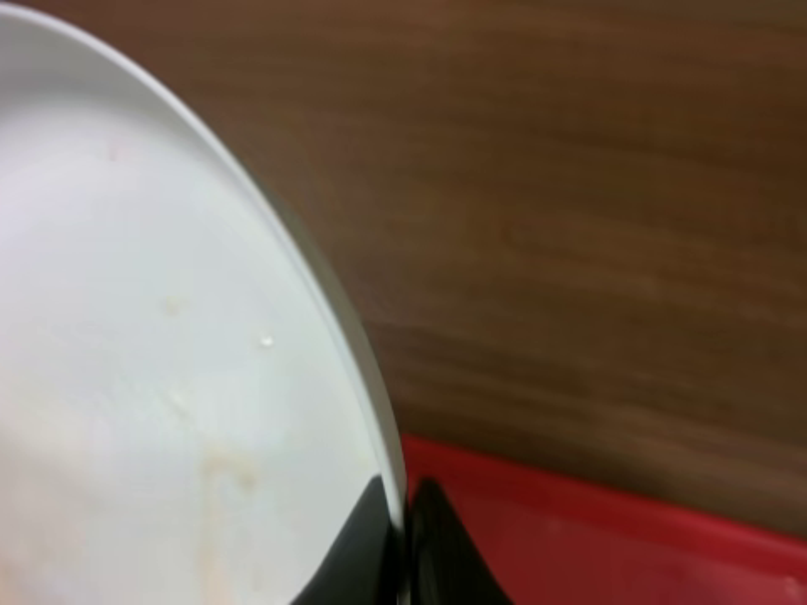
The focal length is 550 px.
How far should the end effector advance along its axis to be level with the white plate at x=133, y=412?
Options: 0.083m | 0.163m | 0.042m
0.042m
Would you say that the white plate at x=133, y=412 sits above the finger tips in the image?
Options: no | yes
yes
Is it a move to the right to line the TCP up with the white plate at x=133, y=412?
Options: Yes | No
No
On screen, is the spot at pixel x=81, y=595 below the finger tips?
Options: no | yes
yes
